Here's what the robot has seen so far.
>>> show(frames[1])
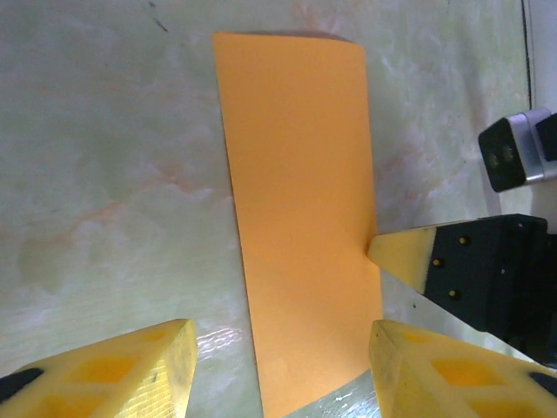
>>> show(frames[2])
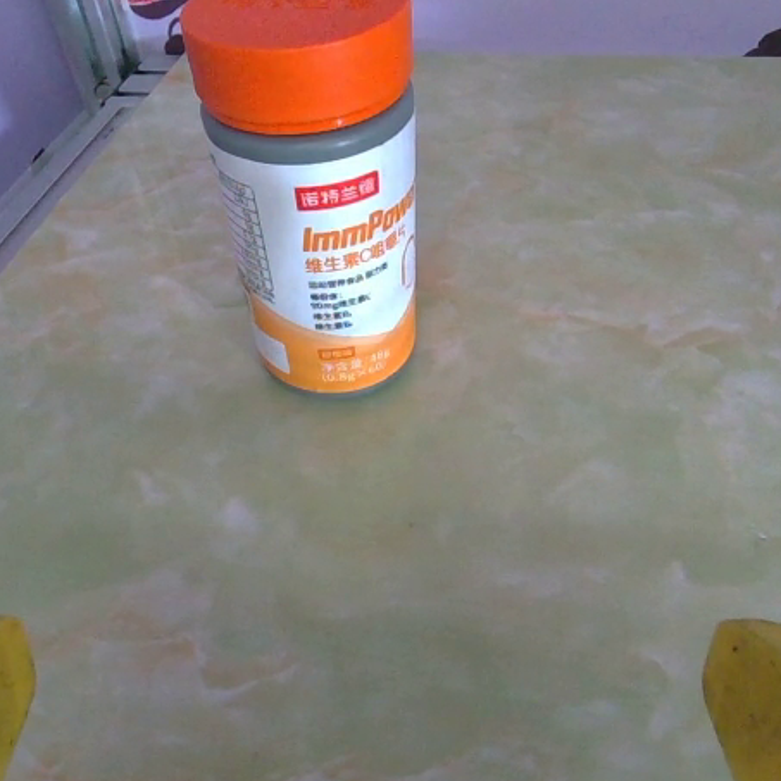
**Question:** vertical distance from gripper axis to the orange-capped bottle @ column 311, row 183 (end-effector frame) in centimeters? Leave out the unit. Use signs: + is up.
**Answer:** 4.0

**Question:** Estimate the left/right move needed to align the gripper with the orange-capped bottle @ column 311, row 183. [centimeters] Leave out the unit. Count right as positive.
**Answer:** -1.4

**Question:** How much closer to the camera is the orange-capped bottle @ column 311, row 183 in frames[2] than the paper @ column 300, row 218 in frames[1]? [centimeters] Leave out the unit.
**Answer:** 3.2

